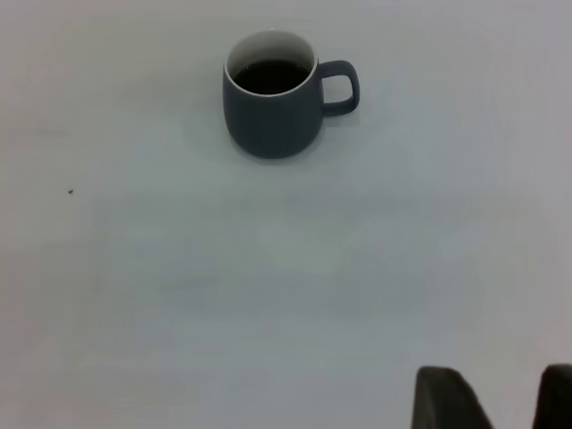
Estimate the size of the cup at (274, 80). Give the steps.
Physical size ≈ 11.0 cm
Opposite edges: (243, 40), (317, 133)
Size in the image = √((317 - 243)² + (133 - 40)²) = 119 px
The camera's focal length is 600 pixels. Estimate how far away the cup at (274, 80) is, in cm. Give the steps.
Distance from the camera = focal length × physical size / size in the image = 600 × 11.0 / 119 = 55.5 cm
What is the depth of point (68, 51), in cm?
66.0
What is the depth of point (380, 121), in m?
0.60
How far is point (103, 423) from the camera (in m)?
0.47
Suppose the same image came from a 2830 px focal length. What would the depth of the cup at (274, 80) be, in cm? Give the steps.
Distance from the camera = focal length × physical size / size in the image = 2830 × 11.0 / 119 = 261.6 cm
